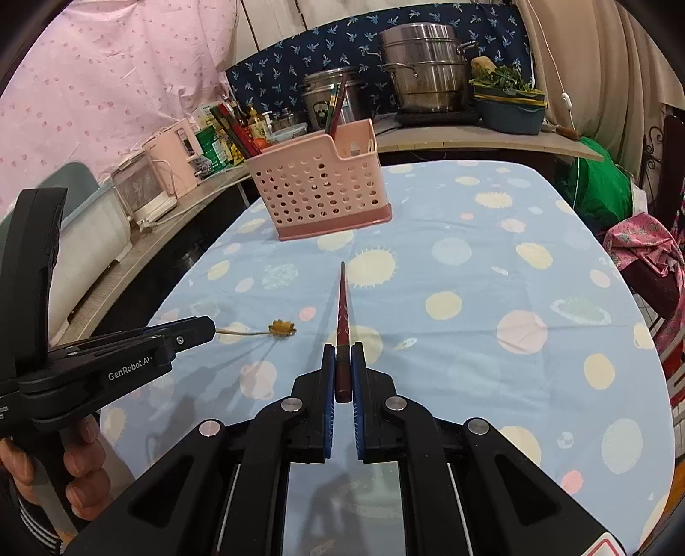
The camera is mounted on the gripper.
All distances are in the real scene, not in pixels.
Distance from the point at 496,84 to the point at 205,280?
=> They're about 82.4 cm apart.
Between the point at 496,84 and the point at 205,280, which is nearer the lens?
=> The point at 205,280 is closest.
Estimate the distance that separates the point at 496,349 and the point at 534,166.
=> The distance is about 67.9 cm.
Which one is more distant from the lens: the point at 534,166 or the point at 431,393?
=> I think the point at 534,166.
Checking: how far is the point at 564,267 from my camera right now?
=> It's about 22.0 cm away.
